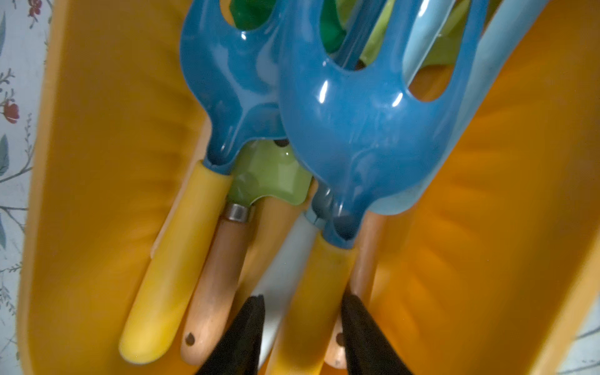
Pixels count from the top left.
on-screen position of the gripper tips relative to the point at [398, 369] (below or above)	above
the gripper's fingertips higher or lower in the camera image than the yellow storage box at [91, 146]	lower
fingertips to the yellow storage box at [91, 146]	10.6 centimetres
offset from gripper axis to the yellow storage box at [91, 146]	8.2 centimetres left; 6.4 centimetres up
